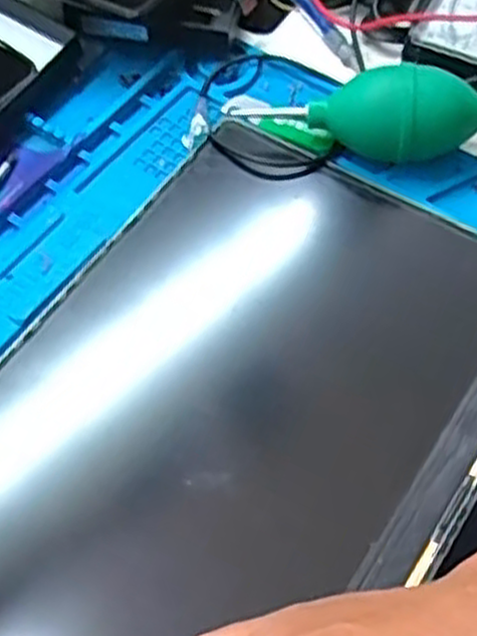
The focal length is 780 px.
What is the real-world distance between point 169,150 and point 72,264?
0.325 feet

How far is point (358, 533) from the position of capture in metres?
1.276

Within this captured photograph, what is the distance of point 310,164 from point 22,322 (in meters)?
0.183

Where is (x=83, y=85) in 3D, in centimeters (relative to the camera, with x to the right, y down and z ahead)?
(-9.3, -13.9, 50.1)

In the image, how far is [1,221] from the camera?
436mm

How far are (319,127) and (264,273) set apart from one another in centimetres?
66.4

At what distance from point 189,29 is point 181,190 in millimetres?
505

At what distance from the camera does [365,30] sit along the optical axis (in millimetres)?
510

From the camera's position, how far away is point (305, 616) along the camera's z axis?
264 mm

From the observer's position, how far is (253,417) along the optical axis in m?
1.269

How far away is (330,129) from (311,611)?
276 mm

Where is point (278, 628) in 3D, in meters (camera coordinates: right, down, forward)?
(0.014, 0.109, 0.263)

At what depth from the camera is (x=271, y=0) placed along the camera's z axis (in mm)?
550

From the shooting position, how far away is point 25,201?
0.448 meters

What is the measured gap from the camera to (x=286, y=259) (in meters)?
1.078

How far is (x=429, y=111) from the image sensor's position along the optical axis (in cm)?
42.7

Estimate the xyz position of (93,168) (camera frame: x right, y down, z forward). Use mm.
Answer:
(-82, -83, 464)
